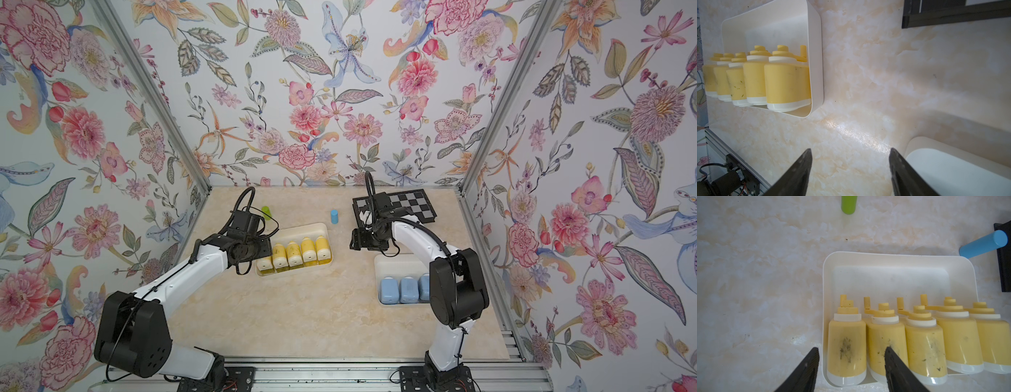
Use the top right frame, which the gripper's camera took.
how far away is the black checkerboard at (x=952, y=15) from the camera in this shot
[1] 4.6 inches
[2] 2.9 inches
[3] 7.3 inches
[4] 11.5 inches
1
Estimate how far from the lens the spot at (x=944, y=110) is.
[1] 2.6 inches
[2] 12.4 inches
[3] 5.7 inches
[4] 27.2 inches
3
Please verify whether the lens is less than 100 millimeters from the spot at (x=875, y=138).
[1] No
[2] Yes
1
